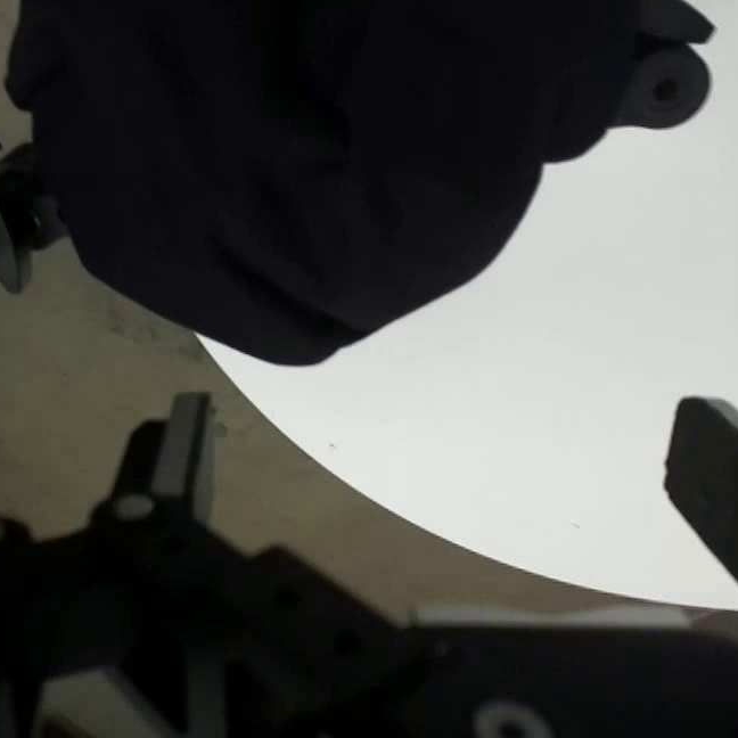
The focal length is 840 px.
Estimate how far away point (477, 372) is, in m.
0.586
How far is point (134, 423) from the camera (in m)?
1.726
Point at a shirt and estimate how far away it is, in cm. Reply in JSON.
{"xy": [302, 134], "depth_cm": 25.0}
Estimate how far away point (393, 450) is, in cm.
65.3
